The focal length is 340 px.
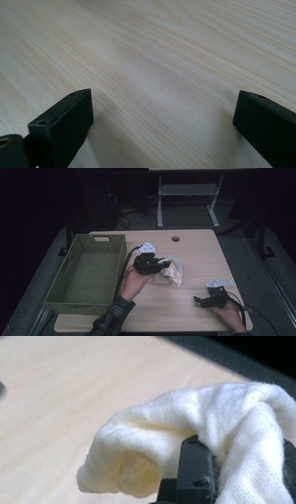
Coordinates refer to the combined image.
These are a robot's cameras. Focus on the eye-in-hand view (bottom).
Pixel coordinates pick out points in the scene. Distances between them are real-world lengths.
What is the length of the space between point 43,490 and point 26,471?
30 mm

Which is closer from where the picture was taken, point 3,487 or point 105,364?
point 3,487

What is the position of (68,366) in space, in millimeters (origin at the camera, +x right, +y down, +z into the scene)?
(-102, -70, 470)

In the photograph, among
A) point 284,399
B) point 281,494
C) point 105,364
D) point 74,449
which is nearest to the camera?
point 281,494

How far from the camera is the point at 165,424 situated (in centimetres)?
11.2

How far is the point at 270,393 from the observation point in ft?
0.35

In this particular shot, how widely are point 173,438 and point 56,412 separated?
31.2 cm

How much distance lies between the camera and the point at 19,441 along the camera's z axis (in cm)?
36.5

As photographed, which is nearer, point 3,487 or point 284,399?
point 284,399

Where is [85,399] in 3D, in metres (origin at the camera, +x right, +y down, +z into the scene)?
(-0.072, -0.023, 0.421)

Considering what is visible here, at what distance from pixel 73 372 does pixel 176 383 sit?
134 mm

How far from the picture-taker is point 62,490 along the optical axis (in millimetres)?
323

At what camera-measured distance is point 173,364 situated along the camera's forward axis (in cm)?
49.3

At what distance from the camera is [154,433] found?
0.11 metres

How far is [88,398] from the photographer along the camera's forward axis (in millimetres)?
423

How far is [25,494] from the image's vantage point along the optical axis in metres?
0.32

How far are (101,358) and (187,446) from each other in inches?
16.11

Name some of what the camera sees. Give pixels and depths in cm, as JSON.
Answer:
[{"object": "fabric", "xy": [239, 487], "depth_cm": 7.4}]
